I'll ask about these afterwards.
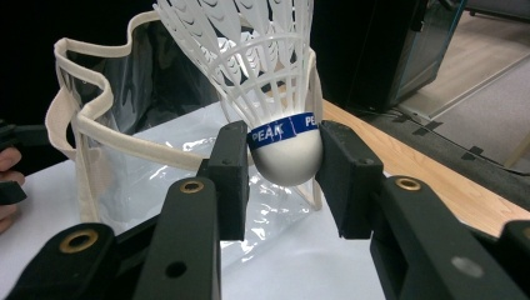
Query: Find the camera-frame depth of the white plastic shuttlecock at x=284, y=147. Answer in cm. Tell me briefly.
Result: 9.9 cm or so.
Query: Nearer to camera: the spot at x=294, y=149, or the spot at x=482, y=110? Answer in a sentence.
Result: The spot at x=294, y=149 is closer.
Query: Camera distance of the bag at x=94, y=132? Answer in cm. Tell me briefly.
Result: Looks like 14.4 cm.
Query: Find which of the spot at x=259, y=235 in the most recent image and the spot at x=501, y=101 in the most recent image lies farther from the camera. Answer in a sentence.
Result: The spot at x=501, y=101 in the most recent image, it's more distant.
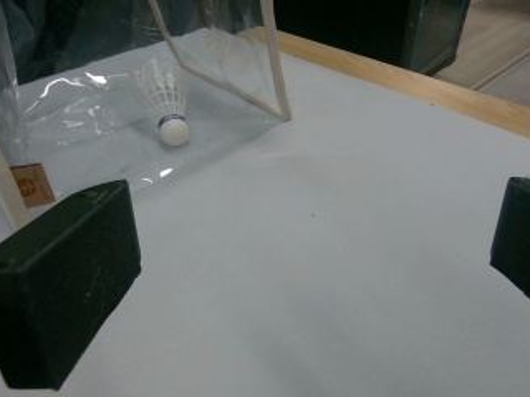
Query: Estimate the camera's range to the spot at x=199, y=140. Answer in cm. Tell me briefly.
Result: Roughly 35.0 cm.
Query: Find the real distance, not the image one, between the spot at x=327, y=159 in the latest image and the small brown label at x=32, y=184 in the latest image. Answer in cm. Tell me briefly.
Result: 21.9 cm
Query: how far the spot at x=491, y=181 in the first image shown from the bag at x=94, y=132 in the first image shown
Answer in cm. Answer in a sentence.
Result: I get 161.9 cm.
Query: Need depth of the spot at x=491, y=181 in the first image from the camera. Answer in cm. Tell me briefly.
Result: Estimated at 126.5 cm.
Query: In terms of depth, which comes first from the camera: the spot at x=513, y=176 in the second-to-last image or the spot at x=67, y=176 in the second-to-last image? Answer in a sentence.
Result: It's the spot at x=67, y=176 in the second-to-last image.
